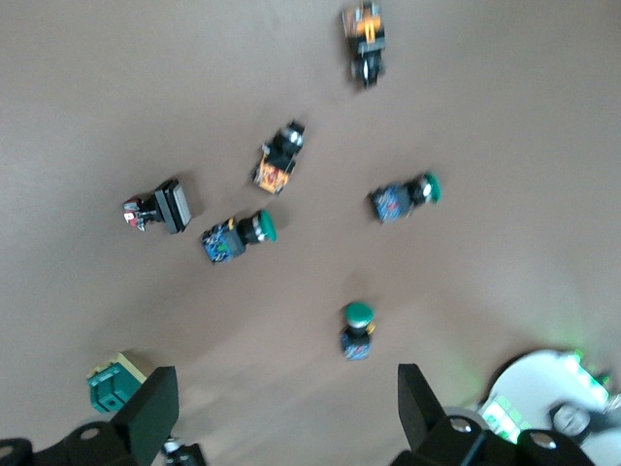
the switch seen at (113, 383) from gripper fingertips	14.6 inches
